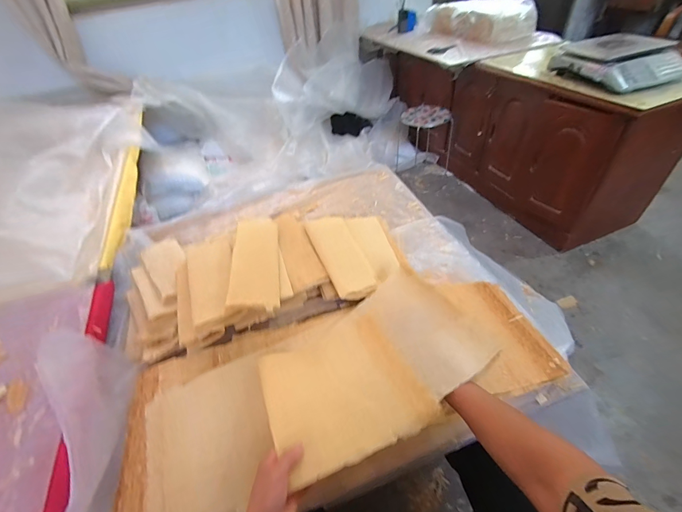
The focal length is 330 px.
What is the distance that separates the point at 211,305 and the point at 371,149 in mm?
1477

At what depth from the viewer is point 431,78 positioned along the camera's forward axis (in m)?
1.937

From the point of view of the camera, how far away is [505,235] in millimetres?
1613

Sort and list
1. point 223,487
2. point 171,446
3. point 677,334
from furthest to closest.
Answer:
point 677,334, point 171,446, point 223,487

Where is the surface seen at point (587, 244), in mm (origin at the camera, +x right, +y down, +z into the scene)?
(1140, -54, 1507)

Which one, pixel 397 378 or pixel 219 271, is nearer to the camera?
pixel 397 378

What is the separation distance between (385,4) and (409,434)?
241.3 centimetres

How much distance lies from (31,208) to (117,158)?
0.417 m

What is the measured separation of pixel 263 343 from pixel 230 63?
2.140 metres

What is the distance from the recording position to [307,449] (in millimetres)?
483

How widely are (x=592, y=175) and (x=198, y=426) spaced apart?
160.0 centimetres

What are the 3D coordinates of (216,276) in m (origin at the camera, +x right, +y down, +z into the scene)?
(-0.290, 0.049, 0.758)

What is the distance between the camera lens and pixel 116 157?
1.264 meters

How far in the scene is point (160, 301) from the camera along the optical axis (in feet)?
2.591

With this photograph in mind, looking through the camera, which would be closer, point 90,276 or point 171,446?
point 171,446

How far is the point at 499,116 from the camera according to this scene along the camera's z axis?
156.0cm

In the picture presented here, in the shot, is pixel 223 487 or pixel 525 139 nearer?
pixel 223 487

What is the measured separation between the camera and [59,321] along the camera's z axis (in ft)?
2.278

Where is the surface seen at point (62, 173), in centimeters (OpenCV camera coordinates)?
(-91.0, -26.9, 106.3)

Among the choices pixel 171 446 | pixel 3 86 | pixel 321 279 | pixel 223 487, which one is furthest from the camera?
pixel 3 86

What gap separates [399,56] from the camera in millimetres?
2047

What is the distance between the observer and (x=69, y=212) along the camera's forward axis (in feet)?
3.251

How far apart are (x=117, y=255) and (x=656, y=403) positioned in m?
1.723
